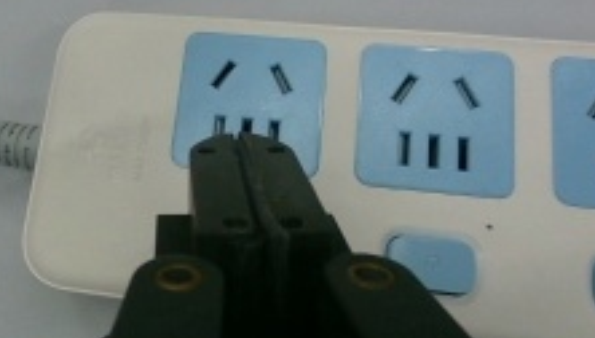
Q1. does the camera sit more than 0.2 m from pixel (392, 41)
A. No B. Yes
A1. A

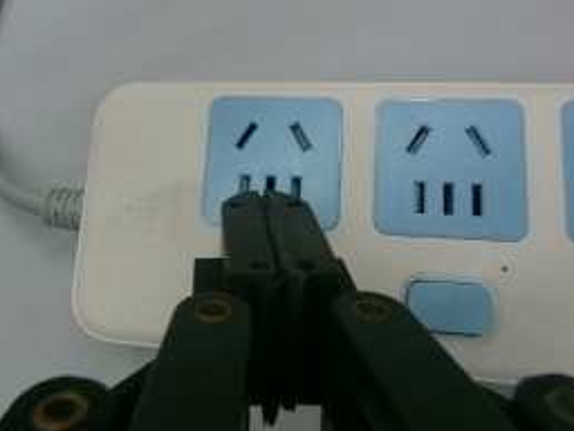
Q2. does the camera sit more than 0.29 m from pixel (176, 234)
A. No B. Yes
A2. A

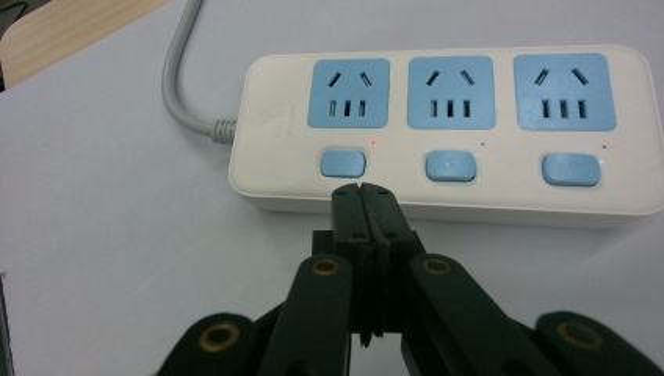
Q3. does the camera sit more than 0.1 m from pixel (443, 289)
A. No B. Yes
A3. A

